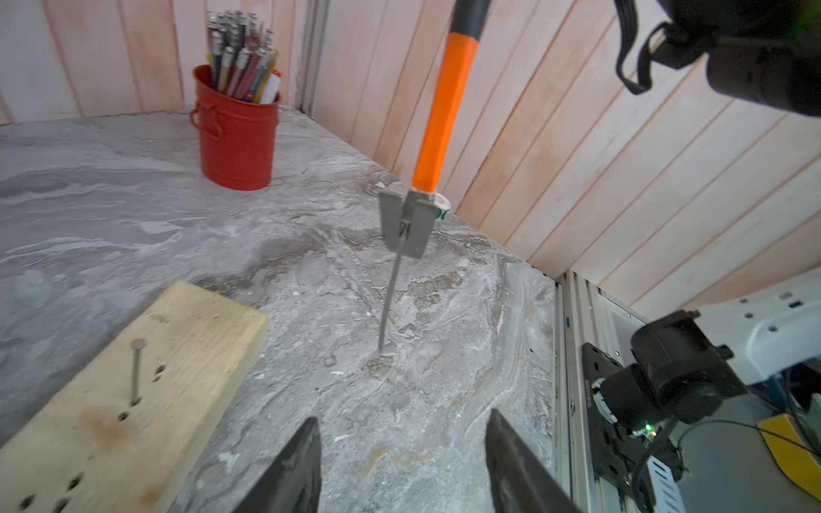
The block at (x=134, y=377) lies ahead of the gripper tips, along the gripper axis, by 2.5 inches.
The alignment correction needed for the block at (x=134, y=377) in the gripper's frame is 6.5 inches left and 1.9 inches down.
